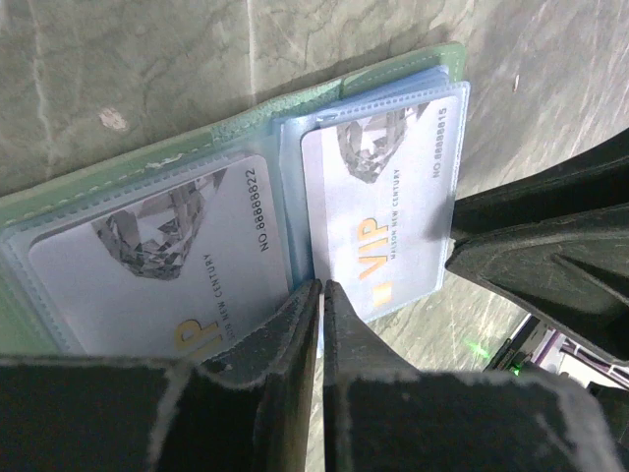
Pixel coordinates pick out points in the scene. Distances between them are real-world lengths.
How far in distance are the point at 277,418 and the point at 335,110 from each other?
0.270ft

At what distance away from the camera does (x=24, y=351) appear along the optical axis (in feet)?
0.312

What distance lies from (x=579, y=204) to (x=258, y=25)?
5.40 inches

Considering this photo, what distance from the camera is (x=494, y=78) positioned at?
188 mm

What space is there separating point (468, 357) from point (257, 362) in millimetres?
302

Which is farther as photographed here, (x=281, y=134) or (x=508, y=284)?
(x=508, y=284)

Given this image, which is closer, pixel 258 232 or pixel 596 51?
pixel 258 232

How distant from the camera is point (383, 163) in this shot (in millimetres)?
131

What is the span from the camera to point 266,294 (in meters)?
0.126

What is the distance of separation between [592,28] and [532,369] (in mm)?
312

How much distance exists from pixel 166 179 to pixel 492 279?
117 millimetres

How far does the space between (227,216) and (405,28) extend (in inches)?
3.38

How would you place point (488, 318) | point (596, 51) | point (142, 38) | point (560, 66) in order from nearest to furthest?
point (142, 38) < point (560, 66) < point (596, 51) < point (488, 318)

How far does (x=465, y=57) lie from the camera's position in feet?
0.537

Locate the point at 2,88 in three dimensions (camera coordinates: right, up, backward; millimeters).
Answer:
(-54, 25, -76)

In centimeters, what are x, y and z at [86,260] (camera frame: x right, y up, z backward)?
(-4.8, -0.5, -9.3)

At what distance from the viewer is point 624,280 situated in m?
0.144

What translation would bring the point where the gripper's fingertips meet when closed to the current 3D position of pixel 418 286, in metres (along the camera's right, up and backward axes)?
(0.041, -0.003, -0.025)

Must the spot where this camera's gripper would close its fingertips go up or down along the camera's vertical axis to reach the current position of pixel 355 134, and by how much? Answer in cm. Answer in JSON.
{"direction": "up", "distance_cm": 4.7}

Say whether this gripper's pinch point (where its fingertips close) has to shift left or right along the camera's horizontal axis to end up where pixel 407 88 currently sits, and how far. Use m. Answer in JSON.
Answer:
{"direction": "right", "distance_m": 0.027}

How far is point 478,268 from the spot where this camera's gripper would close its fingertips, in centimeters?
5.7

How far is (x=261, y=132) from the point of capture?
0.111m

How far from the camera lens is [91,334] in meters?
0.100

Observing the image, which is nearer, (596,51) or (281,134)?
(281,134)

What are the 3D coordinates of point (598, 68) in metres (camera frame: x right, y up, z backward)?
(0.193, 0.114, -0.276)

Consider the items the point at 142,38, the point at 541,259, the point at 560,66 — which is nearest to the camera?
the point at 142,38

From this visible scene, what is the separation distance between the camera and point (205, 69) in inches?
3.86
